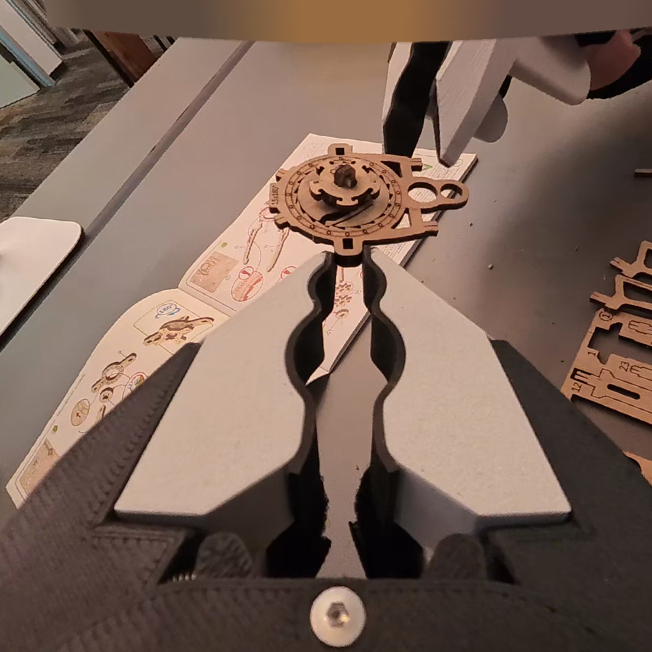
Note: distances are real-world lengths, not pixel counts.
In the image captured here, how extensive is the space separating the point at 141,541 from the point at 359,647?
0.032 meters

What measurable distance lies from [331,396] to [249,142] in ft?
0.836

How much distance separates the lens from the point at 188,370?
91 mm

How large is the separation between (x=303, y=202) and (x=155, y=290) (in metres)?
0.205

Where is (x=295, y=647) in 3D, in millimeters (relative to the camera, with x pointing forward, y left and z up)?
(51, 3, -33)

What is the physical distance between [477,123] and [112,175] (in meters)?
0.417

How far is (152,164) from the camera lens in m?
0.436

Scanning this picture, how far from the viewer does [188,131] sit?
0.440 m

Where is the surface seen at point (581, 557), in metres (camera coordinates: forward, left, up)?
(0.059, -0.033, -0.029)

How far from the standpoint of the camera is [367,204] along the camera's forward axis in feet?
0.490

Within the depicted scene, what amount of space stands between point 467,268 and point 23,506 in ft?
0.652

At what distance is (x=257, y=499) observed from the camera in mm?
70

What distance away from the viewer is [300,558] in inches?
7.37

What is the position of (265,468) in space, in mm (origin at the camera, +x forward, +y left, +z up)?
(72, 9, -21)

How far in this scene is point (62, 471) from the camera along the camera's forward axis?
0.244 ft

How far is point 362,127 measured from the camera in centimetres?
32.5

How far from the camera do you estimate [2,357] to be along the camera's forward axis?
360mm
